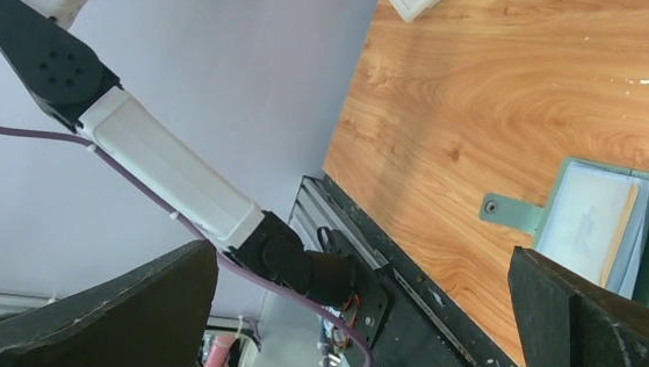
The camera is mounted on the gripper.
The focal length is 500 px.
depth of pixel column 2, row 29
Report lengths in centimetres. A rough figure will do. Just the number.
45
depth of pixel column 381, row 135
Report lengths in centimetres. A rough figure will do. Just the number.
64
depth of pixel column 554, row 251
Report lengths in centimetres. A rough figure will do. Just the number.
32
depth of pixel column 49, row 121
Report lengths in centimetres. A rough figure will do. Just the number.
74
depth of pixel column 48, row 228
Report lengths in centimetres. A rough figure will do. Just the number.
79
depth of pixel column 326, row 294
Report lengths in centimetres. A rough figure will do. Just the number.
57
